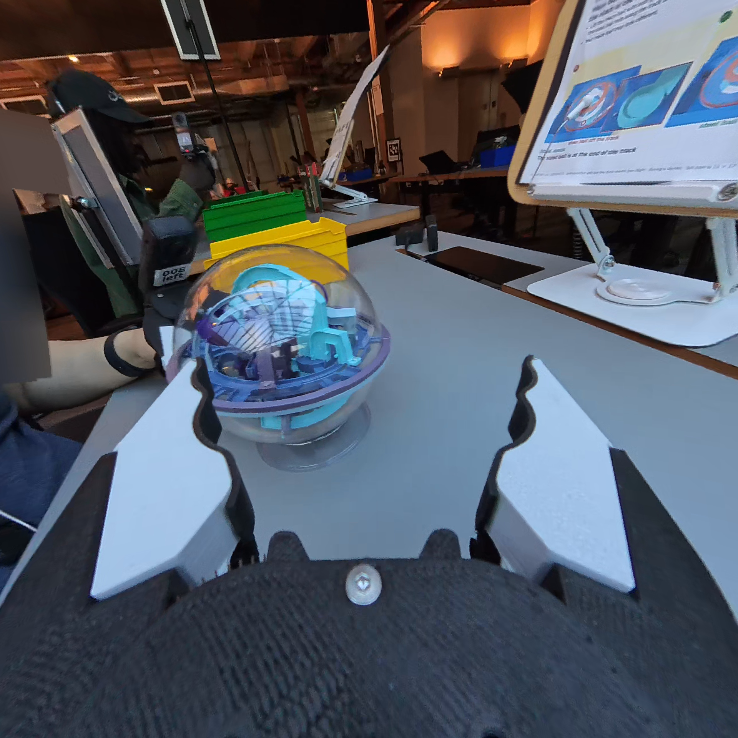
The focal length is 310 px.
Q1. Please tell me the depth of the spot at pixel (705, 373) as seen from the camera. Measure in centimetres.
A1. In camera coordinates, the spot at pixel (705, 373) has a depth of 28 centimeters.

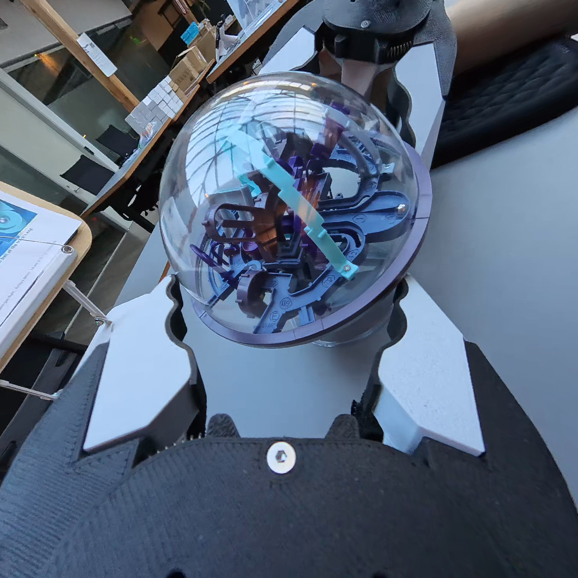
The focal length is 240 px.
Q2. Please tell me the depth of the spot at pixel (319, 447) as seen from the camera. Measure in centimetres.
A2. In camera coordinates, the spot at pixel (319, 447) has a depth of 5 centimeters.

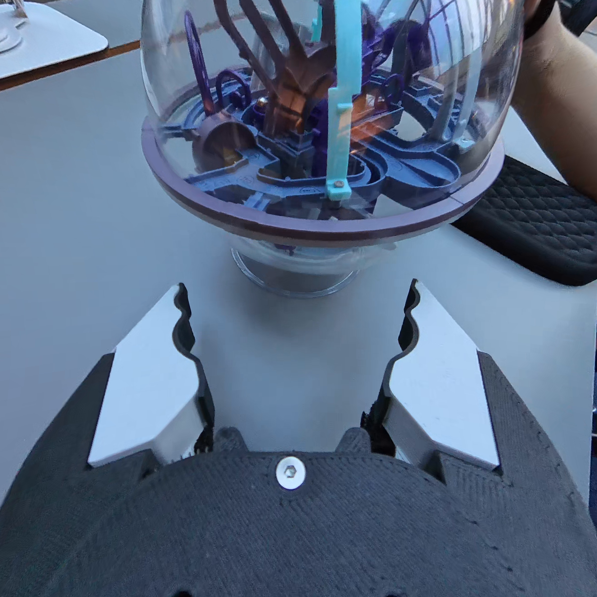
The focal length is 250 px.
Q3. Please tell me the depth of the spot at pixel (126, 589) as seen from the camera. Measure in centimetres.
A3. In camera coordinates, the spot at pixel (126, 589) has a depth of 4 centimeters.

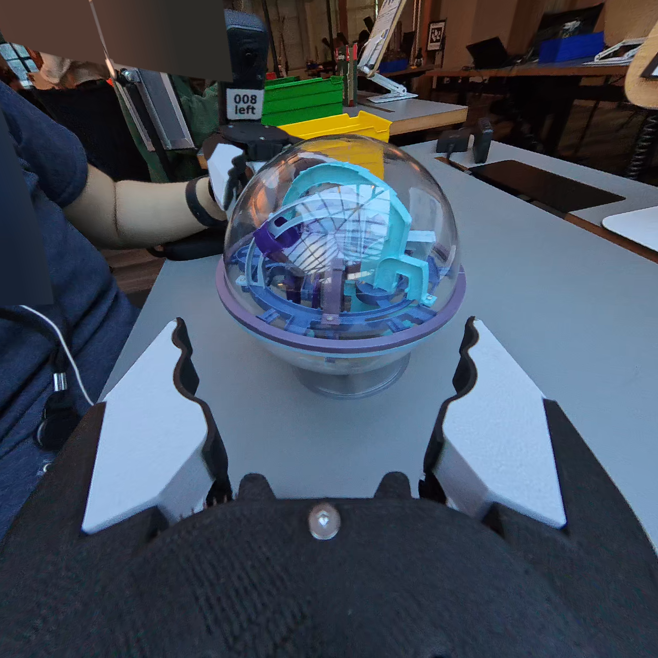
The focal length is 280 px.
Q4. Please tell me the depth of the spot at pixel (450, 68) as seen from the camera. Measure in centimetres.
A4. In camera coordinates, the spot at pixel (450, 68) has a depth of 234 centimeters.

